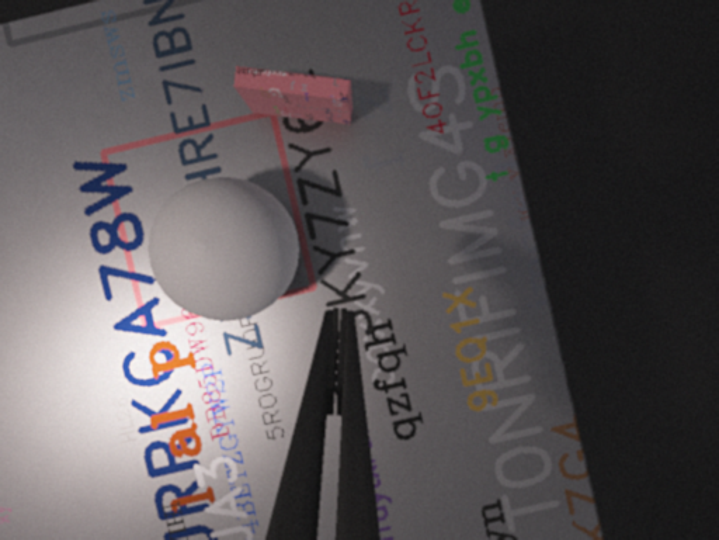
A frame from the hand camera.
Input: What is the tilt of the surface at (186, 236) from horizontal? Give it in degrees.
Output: 12 degrees
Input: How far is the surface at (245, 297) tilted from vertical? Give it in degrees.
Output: 39 degrees
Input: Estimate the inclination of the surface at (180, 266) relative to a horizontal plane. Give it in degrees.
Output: 22 degrees
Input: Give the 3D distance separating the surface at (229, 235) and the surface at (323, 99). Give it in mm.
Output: 80 millimetres
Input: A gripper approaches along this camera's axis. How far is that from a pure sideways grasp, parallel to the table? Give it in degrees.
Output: 89 degrees
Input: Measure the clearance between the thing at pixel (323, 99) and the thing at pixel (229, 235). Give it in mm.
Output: 42 millimetres
